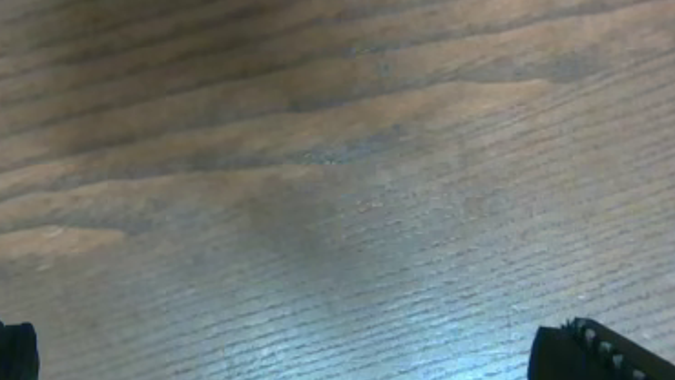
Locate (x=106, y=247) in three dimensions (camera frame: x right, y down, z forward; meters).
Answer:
(-0.083, 0.021, 0.208)

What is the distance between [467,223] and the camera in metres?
0.216

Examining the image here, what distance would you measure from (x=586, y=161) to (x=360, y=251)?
86 millimetres

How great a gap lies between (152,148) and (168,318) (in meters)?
0.061

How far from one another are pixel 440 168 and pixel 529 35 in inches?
2.26

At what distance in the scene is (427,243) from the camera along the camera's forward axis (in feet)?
0.706

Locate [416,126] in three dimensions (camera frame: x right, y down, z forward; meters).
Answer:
(0.028, -0.023, 0.213)

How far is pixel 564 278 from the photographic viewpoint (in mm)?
219

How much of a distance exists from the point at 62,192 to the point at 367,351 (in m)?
0.123

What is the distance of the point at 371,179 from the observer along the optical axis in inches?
8.38

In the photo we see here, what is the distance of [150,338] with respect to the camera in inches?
8.29

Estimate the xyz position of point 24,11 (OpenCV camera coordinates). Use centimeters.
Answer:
(-11.4, -6.5, 20.2)

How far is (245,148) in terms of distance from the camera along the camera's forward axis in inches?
8.25

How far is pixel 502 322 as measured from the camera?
8.60 inches

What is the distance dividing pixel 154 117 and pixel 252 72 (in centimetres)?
3.9

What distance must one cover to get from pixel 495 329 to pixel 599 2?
12.2 cm

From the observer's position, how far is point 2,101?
20.3cm

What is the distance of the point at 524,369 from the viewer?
0.219 m
